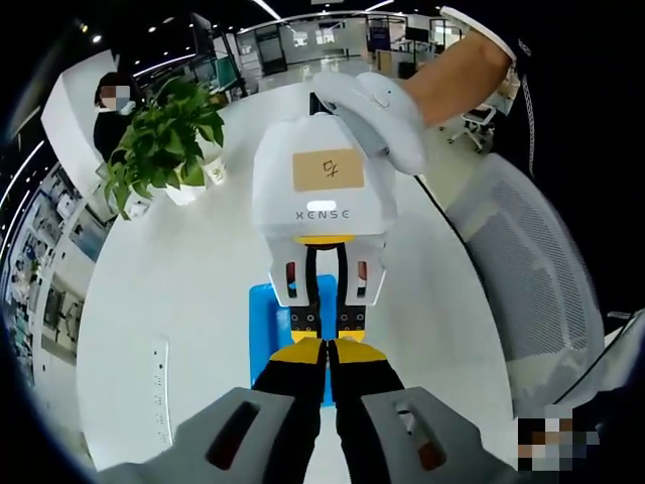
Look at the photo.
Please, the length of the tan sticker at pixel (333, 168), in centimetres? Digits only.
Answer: 2.5
